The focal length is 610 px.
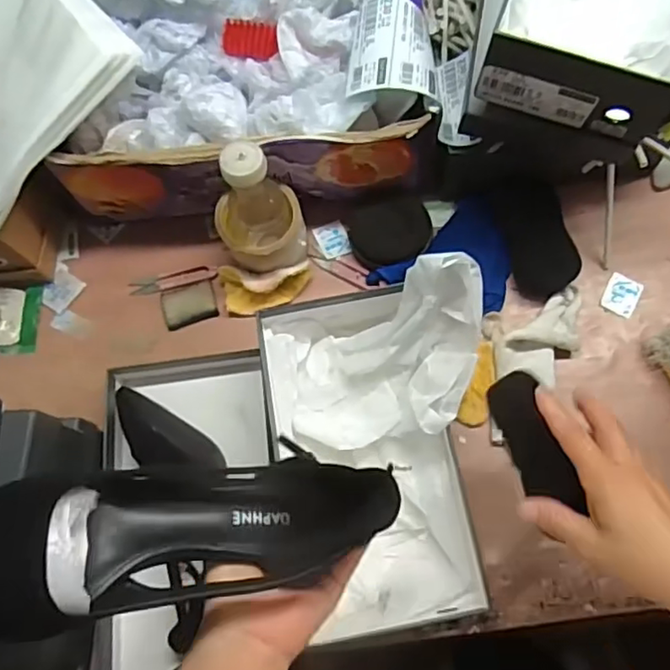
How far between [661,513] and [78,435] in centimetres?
46.6

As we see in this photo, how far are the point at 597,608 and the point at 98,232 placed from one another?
67.3 centimetres

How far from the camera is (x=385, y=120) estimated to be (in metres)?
0.615

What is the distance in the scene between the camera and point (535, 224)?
0.647 metres

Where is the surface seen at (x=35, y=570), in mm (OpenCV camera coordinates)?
(-135, 106, 288)

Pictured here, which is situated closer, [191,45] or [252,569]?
[252,569]

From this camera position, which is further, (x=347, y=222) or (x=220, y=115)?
(x=347, y=222)

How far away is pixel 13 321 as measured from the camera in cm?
70.5

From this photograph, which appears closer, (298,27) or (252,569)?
(252,569)

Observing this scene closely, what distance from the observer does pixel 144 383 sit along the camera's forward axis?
666mm

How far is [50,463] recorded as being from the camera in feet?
1.628

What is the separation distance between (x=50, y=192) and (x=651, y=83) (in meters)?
0.612

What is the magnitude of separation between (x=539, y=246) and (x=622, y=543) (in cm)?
36.1

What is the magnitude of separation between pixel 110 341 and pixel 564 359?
0.497 m

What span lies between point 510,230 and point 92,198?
45.4cm

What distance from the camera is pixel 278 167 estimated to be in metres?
0.637

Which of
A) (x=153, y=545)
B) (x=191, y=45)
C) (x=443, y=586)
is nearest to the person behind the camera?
(x=153, y=545)

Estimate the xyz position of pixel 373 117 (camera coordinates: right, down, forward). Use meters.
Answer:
(0.040, -0.222, 0.619)

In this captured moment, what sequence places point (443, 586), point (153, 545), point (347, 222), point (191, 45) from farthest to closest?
point (347, 222) > point (191, 45) > point (443, 586) > point (153, 545)

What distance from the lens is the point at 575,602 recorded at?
0.569m

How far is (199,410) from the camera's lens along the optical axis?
2.144ft

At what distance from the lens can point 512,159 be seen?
624 millimetres

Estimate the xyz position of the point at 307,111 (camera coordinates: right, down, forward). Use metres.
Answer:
(-0.027, -0.226, 0.617)
